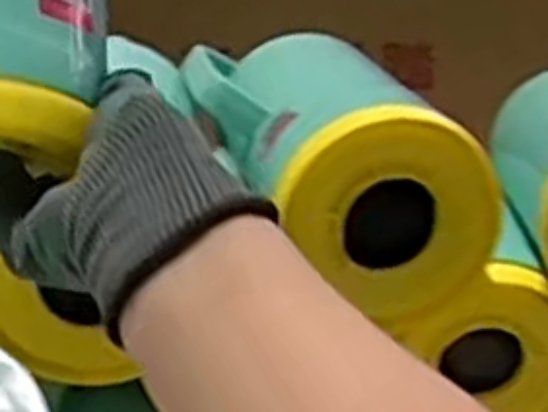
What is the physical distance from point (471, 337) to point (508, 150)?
0.18 metres

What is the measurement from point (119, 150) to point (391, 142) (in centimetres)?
25.7

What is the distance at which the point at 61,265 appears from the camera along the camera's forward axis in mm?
439

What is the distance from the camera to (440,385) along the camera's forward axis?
0.36m

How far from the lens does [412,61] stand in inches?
49.03

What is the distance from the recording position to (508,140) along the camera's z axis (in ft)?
2.92

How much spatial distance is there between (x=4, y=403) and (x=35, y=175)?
0.13 m

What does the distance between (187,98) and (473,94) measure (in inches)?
32.01

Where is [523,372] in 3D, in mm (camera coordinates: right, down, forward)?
(163, 108, 770)

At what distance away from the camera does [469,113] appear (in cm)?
154.1

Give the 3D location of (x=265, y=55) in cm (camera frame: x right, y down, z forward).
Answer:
(-0.6, -11.0, 81.9)

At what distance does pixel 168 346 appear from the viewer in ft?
1.22

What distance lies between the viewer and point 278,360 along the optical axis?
0.36 meters

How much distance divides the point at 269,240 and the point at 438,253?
0.32 metres

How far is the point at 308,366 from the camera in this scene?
0.36 metres

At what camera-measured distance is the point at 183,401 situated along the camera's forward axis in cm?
37.0

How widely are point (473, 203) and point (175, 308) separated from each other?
0.34 meters

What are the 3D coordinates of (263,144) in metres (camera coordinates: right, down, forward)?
(-0.007, -0.038, 0.704)
